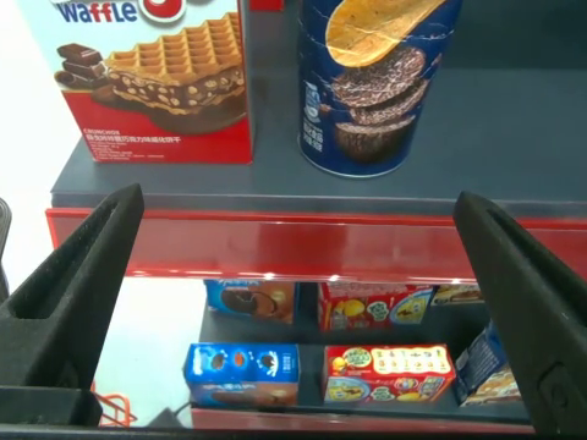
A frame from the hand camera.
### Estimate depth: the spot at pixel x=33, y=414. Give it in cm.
roughly 5.9 centimetres

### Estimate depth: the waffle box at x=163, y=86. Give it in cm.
roughly 19.5 centimetres

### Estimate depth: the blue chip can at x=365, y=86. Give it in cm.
roughly 18.9 centimetres

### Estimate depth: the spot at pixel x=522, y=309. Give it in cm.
roughly 9.6 centimetres

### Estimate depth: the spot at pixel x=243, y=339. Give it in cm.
roughly 56.7 centimetres

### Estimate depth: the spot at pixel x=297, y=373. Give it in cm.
roughly 47.0 centimetres

